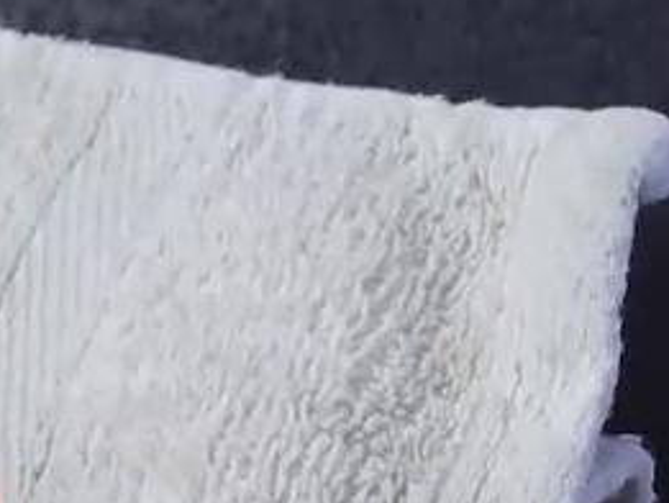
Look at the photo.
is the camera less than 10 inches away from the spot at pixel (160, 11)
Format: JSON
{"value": true}

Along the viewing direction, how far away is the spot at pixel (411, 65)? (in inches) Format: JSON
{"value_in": 7.6}

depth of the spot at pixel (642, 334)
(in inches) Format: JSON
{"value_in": 6.9}

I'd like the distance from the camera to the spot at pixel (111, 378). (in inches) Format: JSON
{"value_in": 6.9}

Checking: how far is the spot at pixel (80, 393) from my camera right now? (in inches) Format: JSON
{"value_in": 6.9}

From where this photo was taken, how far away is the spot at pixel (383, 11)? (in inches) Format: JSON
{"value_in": 7.7}

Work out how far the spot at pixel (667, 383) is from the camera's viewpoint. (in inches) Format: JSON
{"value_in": 6.8}

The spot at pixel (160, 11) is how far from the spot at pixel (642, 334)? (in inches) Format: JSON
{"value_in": 3.4}

